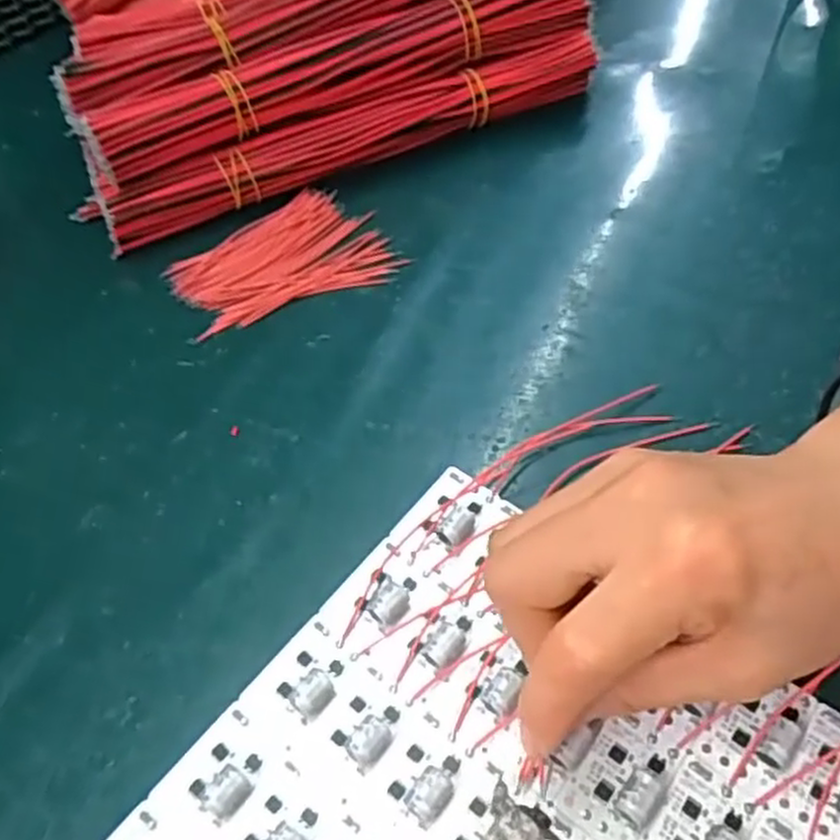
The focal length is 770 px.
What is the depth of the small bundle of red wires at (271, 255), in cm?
40.5
